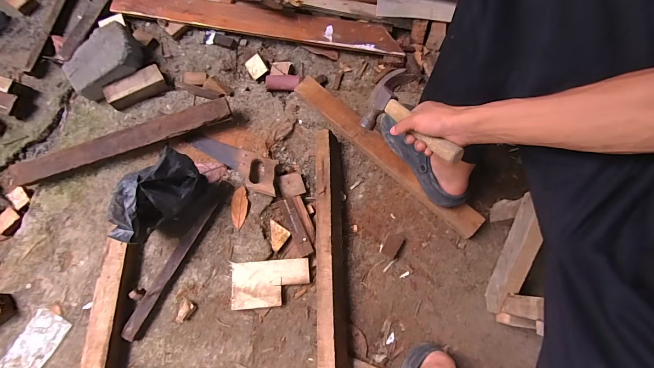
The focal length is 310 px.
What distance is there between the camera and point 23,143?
2.829 ft

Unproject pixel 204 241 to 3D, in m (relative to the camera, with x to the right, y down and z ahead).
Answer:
(-0.296, 0.141, 0.756)

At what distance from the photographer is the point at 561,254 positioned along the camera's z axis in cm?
38.7

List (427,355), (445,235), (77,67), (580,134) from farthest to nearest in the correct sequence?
(77,67)
(445,235)
(427,355)
(580,134)

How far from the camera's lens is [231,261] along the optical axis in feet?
2.405

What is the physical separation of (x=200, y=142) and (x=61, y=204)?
0.381 m

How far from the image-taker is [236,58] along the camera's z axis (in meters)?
0.928

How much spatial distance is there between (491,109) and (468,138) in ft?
0.160

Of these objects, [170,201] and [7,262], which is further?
[7,262]

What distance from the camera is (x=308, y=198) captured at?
2.607 ft

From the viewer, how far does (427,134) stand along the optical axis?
0.477 m

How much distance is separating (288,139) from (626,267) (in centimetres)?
69.5

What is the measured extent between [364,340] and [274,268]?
0.257 m

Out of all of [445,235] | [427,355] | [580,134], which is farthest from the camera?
[445,235]

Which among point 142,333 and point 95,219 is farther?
point 95,219

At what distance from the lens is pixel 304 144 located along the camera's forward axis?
32.91 inches

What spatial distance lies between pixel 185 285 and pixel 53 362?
0.316 metres

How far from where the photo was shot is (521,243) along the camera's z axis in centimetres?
58.8

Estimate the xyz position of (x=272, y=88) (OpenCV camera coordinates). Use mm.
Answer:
(-153, -269, 879)

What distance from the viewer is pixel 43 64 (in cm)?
91.9

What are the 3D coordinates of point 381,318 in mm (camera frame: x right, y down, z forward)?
(122, 304, 703)

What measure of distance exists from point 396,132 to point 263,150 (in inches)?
16.50

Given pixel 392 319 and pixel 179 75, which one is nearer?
pixel 392 319
